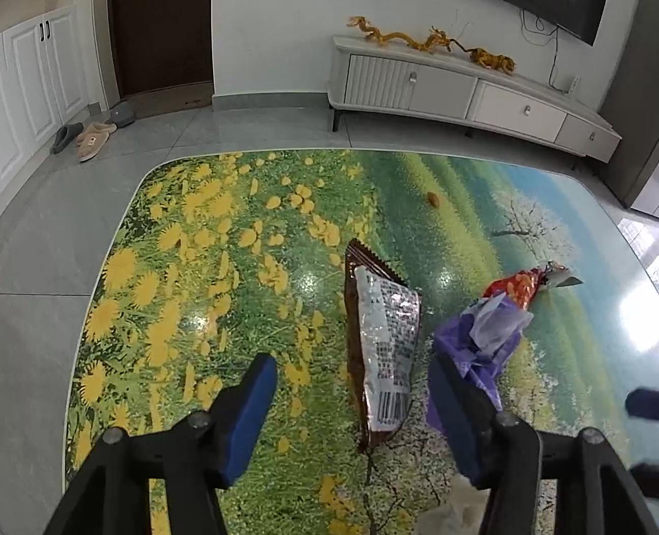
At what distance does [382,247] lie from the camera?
233 millimetres

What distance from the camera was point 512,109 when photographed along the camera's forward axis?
4.020ft

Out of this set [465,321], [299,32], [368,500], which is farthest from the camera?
[299,32]

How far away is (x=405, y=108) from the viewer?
1.250 metres

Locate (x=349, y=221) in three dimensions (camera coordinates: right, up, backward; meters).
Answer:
(0.015, 0.037, -0.249)

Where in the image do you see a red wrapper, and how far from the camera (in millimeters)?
(514, 287), 192 millimeters

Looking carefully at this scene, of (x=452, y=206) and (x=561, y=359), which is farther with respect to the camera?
(x=452, y=206)

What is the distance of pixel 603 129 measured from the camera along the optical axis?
1207 mm

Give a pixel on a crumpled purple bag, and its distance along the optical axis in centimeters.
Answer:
[480,341], 13.6 centimeters

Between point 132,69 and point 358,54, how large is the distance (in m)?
1.794

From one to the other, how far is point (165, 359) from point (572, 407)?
272mm

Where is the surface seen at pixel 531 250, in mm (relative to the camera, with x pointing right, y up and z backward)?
(186, 17, -245)

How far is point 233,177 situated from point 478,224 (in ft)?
0.762

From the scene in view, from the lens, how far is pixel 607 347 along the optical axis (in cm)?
18.0

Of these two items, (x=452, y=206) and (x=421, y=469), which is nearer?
(x=421, y=469)

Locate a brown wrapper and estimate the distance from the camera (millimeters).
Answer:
(384, 345), 147 millimeters

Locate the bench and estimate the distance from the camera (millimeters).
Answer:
[195,259], 216 millimeters

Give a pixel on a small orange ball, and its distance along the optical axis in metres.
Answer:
(433, 199), 0.271 metres

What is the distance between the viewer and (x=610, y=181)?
1.401 meters

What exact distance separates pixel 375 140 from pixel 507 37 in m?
1.009

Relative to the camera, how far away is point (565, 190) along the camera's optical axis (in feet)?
1.075

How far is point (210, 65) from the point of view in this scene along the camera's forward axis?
1.719 meters
